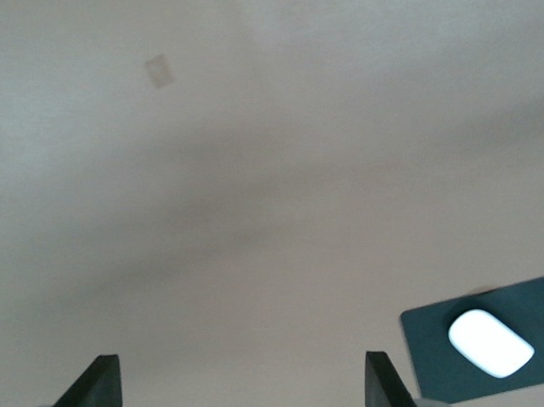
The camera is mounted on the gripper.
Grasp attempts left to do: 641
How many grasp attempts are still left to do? 641 grasp attempts
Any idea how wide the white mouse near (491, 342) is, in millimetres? 60 mm
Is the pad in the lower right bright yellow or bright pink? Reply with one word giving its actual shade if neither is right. Dark
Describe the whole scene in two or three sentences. A mostly bare, pale surface fills the view, with a small faint square patch near the upper left. A white computer mouse rests on a dark mouse pad at the lower right. Two dark gripper fingers poke in from the bottom edge.
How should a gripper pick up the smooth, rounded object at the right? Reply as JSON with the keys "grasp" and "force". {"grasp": "close the fingers across its narrower sides", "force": "gentle"}
